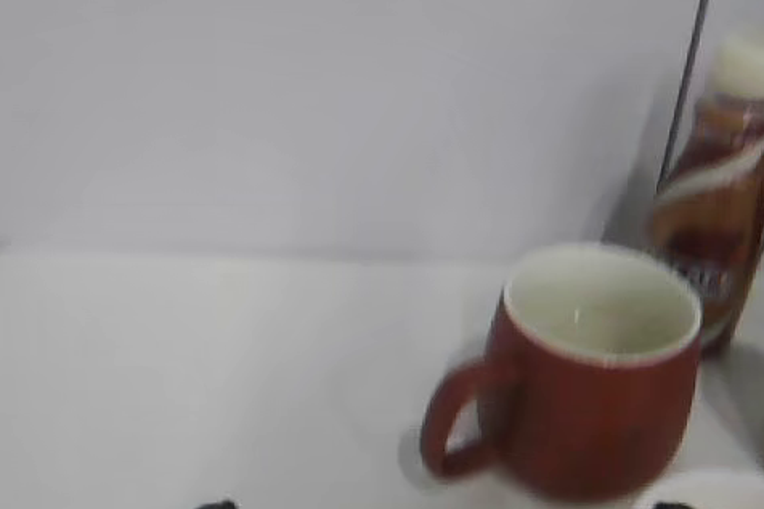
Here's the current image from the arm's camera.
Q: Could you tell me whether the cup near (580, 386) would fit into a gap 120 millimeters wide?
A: yes
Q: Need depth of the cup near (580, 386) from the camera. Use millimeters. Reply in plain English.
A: The z-distance from the camera to the cup near (580, 386) is 290 millimeters.
